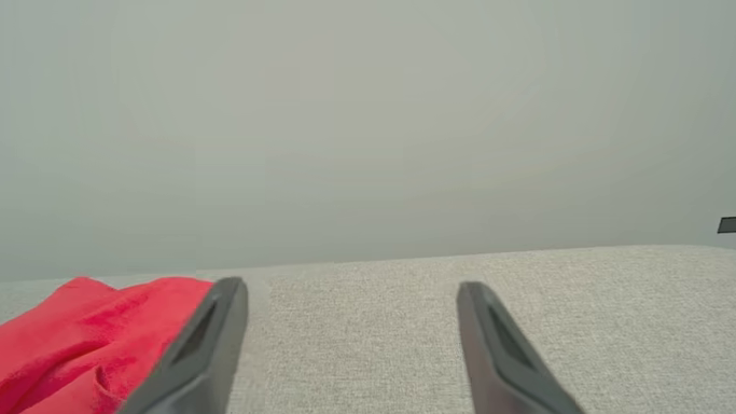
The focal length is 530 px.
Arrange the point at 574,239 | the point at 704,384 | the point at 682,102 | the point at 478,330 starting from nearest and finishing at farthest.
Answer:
the point at 478,330, the point at 704,384, the point at 682,102, the point at 574,239

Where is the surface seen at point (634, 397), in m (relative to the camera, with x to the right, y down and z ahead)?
(0.142, 0.102, 0.282)

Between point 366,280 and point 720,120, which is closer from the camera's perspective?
point 366,280

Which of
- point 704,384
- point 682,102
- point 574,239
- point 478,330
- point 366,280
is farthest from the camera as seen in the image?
point 574,239

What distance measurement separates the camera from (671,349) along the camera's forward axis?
1.045 ft

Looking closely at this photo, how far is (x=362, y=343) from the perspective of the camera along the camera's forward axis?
0.333 m

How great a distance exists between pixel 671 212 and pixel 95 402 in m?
0.606

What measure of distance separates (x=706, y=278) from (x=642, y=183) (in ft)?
0.723

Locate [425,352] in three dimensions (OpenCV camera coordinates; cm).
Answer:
(3.5, 9.0, 32.1)

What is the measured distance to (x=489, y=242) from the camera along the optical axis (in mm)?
643

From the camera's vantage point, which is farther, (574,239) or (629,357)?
(574,239)

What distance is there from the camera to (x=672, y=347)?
32.0 cm

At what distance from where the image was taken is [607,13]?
0.524 meters

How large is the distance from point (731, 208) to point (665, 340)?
0.360 meters

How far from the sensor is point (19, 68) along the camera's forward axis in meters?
0.591

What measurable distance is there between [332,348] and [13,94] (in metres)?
0.536

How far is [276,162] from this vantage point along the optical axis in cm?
61.8

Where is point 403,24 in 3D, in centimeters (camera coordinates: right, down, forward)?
(3.5, -18.1, 54.1)

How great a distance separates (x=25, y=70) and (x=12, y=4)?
7.1cm

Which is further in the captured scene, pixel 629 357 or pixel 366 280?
pixel 366 280

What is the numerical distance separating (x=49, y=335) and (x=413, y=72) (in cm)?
41.4

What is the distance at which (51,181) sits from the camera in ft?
2.146

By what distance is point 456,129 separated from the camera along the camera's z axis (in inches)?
23.06
